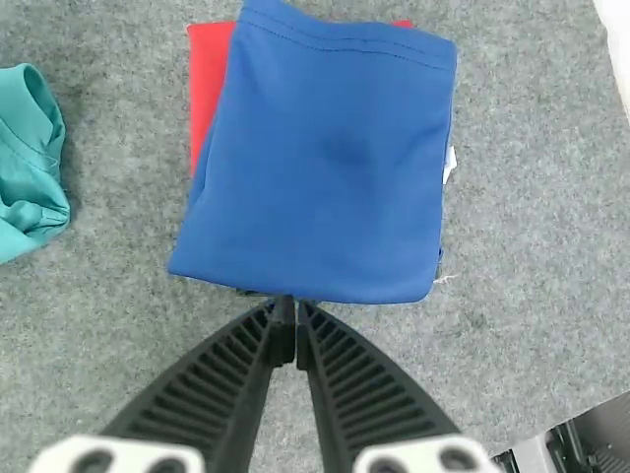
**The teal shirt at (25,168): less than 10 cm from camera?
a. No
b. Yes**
a

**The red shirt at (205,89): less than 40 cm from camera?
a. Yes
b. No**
a

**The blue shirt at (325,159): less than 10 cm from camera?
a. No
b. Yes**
a

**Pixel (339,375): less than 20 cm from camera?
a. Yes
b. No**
a

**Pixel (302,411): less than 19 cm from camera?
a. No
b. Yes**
a

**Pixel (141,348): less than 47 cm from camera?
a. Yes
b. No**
a

